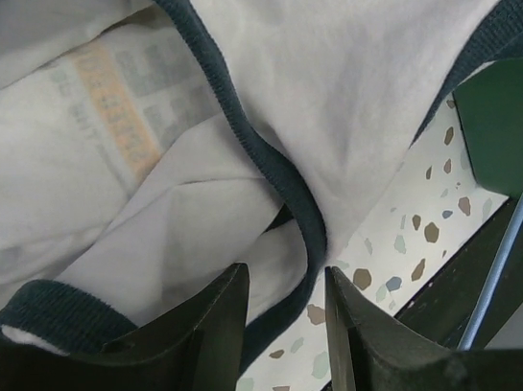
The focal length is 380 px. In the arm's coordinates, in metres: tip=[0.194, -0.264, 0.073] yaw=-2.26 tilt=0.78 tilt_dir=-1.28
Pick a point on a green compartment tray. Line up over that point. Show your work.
Green compartment tray: pixel (508, 105)
Spot straight below the gripper: (263, 255)
Gap right in the image ≈ 0.165 m
Gap up in the image ≈ 0.071 m
Image right, in the arm's axes = (cos(yaw), sin(yaw)) = (cos(-2.26), sin(-2.26)) = (-0.636, -0.772)
Image up, in the arm's axes = (-sin(yaw), cos(yaw)) = (0.772, -0.636)
Move = gap right × image right + gap up × image up = 0.165 × (-0.636, -0.772) + 0.071 × (0.772, -0.636) = (-0.050, -0.173) m
New position = tip + move = (0.194, -0.264) + (-0.050, -0.173) = (0.144, -0.437) m
Length of the move = √((-0.050)² + (-0.173)²) = 0.180 m
Lined up to begin with (within 0.02 m)? 0.180 ≥ 0.02, so no
